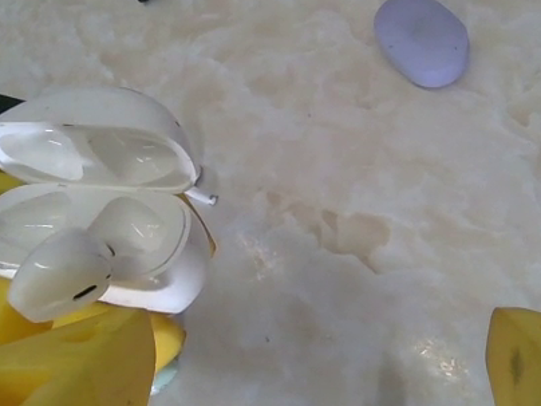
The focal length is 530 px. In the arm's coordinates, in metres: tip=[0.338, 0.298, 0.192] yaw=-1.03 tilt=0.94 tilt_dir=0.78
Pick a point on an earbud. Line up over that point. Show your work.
Earbud: at (66, 274)
Where the gripper would land: (433, 369)
Offset right in the picture ≈ -0.039 m
Offset up in the picture ≈ 0.009 m
Picture right, in the arm's axes = (cos(yaw), sin(yaw)) = (cos(-1.03), sin(-1.03)) = (0.515, -0.857)
Picture up, in the arm's axes = (-sin(yaw), cos(yaw)) = (0.857, 0.515)
Move = offset right × picture right + offset up × picture up = -0.039 × (0.515, -0.857) + 0.009 × (0.857, 0.515) = (-0.012, 0.038) m
Goal = tip + move = (0.338, 0.298) + (-0.012, 0.038) = (0.326, 0.336) m
Length of the move = √((-0.012)² + 0.038²) = 0.040 m
Lined up before the move (within 0.02 m)? 0.040 ≥ 0.02, so no
